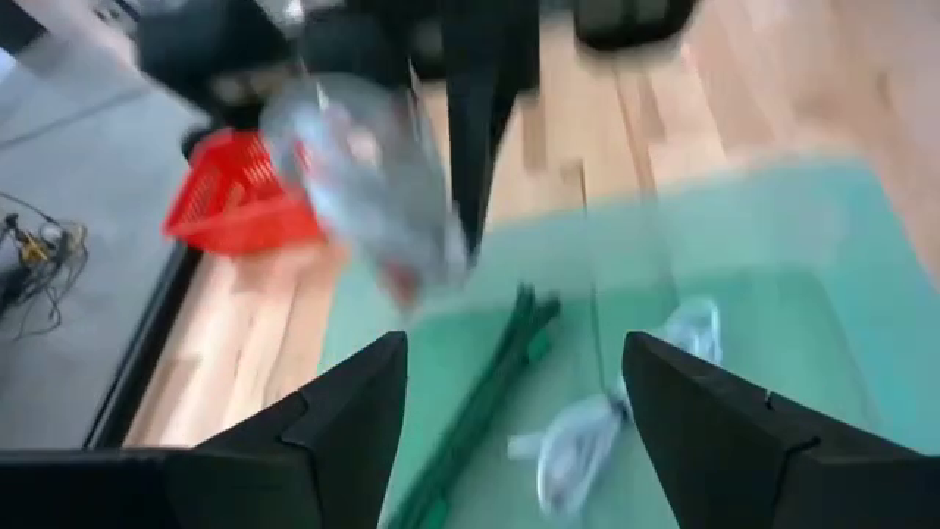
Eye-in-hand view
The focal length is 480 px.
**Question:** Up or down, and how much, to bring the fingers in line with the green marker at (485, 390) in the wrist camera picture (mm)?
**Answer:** 95 down

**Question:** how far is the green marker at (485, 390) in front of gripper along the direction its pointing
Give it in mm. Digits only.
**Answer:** 125

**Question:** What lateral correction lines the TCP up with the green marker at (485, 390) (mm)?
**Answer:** 5 to the left

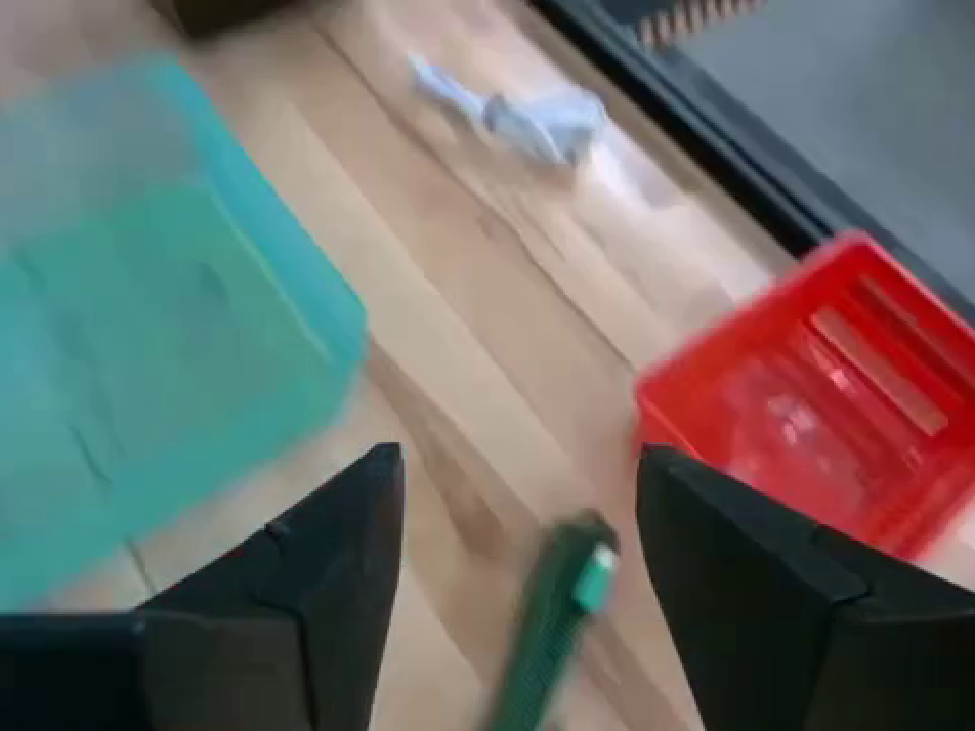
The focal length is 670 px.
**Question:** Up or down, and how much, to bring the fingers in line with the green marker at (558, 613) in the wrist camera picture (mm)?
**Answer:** 129 down

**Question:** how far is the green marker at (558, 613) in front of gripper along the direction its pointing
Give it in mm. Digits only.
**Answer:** 116

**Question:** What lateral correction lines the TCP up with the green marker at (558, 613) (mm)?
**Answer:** 24 to the right

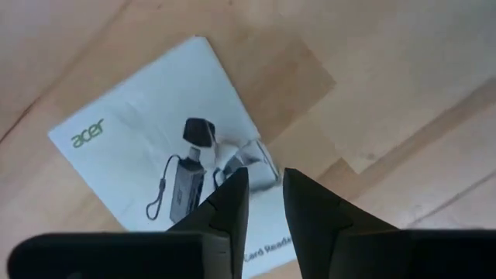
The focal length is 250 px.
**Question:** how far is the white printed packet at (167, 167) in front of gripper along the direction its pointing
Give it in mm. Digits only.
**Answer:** 11

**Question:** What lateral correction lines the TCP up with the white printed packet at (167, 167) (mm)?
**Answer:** 48 to the left

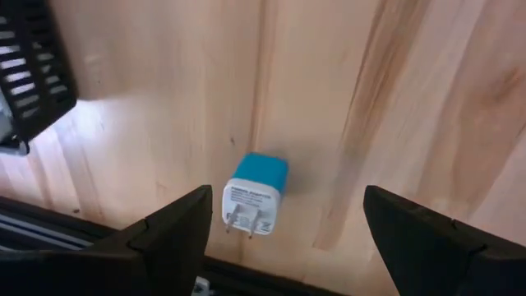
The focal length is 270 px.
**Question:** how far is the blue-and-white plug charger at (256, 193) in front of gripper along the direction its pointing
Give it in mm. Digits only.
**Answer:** 34

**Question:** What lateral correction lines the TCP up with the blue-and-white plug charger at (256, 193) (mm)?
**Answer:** 15 to the left

